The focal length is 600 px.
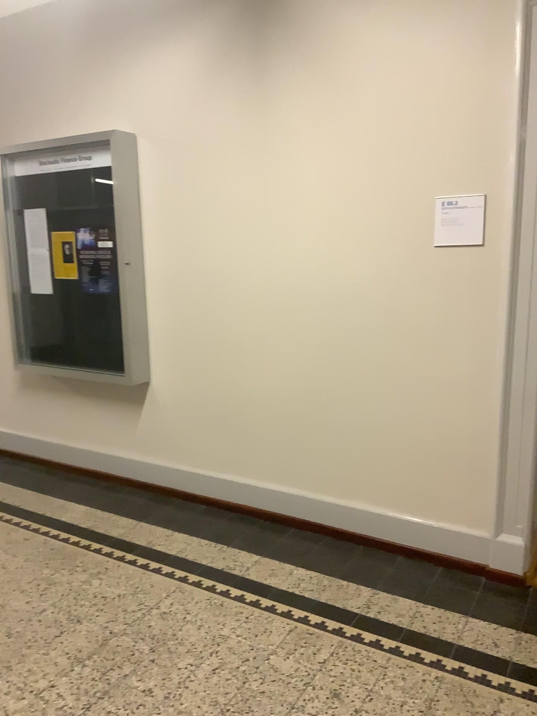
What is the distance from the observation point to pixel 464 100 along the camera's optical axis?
2549mm

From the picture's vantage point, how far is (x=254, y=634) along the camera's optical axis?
2.38 meters

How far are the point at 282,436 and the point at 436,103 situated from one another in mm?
1830

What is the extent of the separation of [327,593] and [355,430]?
81cm

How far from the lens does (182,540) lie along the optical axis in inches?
125

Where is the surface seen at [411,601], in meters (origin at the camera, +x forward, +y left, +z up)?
(2.58, -0.62, -1.09)

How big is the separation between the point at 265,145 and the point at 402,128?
2.40 ft

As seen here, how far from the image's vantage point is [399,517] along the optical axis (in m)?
3.01

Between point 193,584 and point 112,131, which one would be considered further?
point 112,131

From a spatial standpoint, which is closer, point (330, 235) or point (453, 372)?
point (453, 372)

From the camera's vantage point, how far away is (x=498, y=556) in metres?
2.75

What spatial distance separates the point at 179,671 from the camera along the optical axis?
219cm

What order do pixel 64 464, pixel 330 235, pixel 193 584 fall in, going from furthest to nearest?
pixel 64 464
pixel 330 235
pixel 193 584

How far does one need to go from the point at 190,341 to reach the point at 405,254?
4.57 ft

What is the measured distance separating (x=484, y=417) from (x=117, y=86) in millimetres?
2760

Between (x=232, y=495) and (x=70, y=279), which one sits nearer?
(x=232, y=495)

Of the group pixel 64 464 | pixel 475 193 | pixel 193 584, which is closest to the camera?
pixel 475 193

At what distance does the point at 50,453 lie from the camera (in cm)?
433

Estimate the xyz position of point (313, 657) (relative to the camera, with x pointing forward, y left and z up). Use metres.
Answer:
(2.25, -0.17, -1.16)

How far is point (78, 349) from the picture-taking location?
3.95m

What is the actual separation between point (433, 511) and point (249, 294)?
4.85ft

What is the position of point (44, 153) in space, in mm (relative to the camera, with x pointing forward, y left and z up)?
(3836, 1432, 1263)

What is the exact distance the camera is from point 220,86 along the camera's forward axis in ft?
10.4
